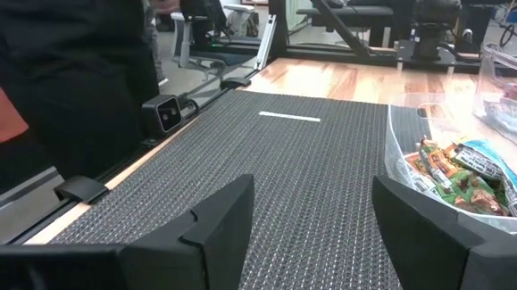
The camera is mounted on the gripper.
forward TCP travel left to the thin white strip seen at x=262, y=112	377 millimeters
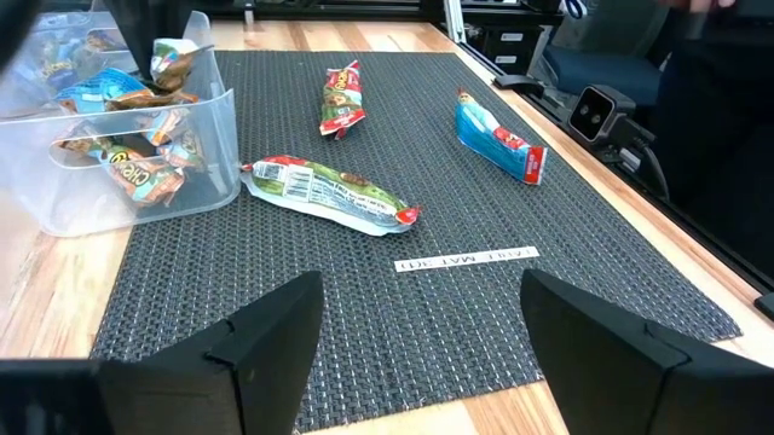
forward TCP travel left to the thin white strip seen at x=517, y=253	155 millimeters
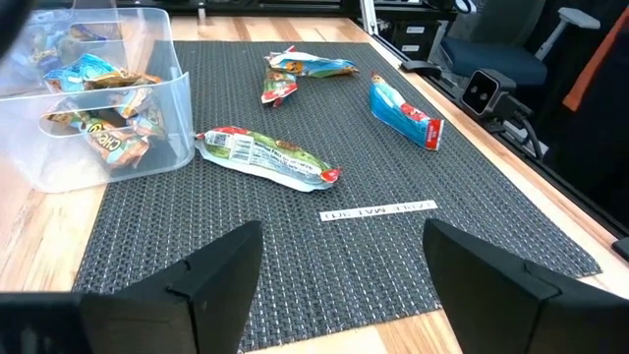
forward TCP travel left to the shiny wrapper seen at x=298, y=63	351 millimeters
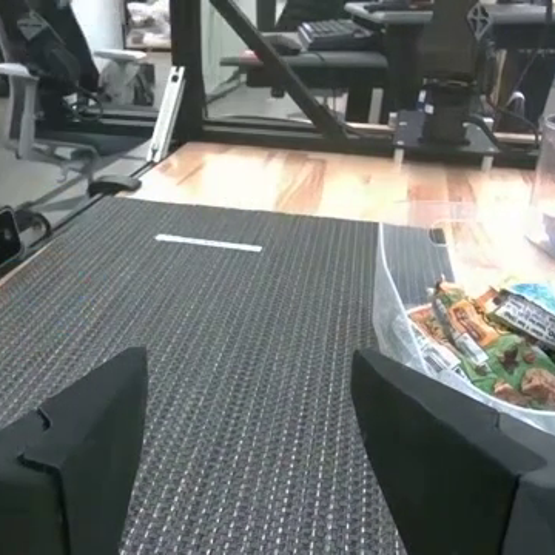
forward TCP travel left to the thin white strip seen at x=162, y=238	372 millimeters
